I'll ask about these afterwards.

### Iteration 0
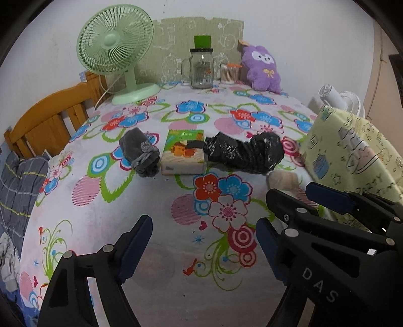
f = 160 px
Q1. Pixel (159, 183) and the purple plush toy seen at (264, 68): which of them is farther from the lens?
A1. purple plush toy seen at (264, 68)

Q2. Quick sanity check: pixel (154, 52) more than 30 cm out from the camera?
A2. Yes.

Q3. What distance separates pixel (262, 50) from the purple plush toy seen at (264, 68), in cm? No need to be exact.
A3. 11

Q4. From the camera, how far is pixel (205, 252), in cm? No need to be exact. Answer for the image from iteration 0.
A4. 13

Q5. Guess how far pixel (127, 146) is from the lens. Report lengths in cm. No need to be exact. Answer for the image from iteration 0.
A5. 17


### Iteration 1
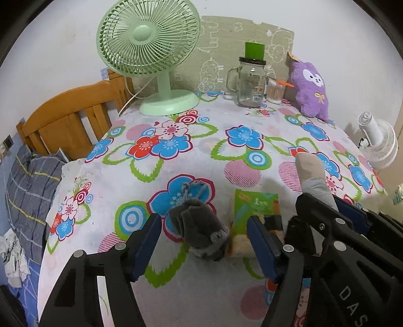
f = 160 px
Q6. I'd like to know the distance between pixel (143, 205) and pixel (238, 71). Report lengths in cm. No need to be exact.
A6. 38

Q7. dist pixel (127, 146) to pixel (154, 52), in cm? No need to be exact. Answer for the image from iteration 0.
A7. 51

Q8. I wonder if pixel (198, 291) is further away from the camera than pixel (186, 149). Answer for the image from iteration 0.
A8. No.

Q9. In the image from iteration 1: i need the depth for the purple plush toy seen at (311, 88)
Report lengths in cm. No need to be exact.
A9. 34

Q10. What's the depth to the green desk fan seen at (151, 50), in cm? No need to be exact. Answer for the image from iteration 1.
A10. 21

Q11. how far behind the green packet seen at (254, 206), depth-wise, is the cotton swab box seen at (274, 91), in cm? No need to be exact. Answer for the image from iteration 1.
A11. 25

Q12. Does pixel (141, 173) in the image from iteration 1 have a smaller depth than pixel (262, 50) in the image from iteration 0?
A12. Yes.

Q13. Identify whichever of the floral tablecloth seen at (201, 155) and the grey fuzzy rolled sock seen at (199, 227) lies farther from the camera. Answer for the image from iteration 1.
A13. floral tablecloth

